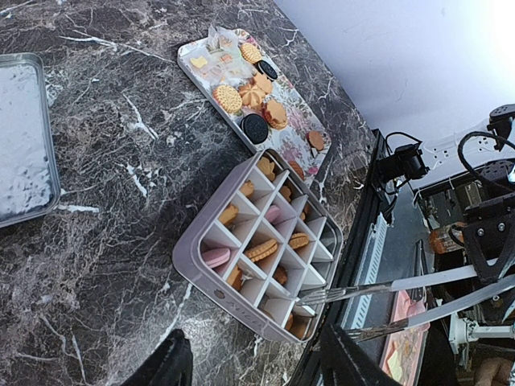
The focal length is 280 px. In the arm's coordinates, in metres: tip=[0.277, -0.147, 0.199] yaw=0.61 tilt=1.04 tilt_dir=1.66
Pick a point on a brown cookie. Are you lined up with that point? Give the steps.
Brown cookie: at (256, 253)
Spot straight below the gripper: (127, 318)
Gap right in the image ≈ 0.118 m
Gap up in the image ≈ 0.075 m
Image right, in the arm's axes = (cos(yaw), sin(yaw)) = (cos(0.61), sin(0.61)) = (0.820, 0.573)
Image up, in the arm's axes = (-sin(yaw), cos(yaw)) = (-0.573, 0.820)
Move = gap right × image right + gap up × image up = 0.118 × (0.820, 0.573) + 0.075 × (-0.573, 0.820) = (0.054, 0.129) m
Goal = tip + move = (0.277, -0.147) + (0.054, 0.129) = (0.331, -0.018) m
Length of the move = √(0.054² + 0.129²) = 0.140 m
Lined up (within 0.02 m)? 0.140 ≥ 0.02, so no
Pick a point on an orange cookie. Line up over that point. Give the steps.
Orange cookie: at (274, 112)
Spot straight below the gripper: (127, 318)
Gap right in the image ≈ 0.181 m
Gap up in the image ≈ 0.318 m
Image right, in the arm's axes = (cos(yaw), sin(yaw)) = (cos(0.61), sin(0.61)) = (0.820, 0.573)
Image up, in the arm's axes = (-sin(yaw), cos(yaw)) = (-0.573, 0.820)
Move = gap right × image right + gap up × image up = 0.181 × (0.820, 0.573) + 0.318 × (-0.573, 0.820) = (-0.034, 0.364) m
Goal = tip + move = (0.277, -0.147) + (-0.034, 0.364) = (0.243, 0.217) m
Length of the move = √((-0.034)² + 0.364²) = 0.366 m
Lined up already (within 0.02 m)? 0.366 ≥ 0.02, so no
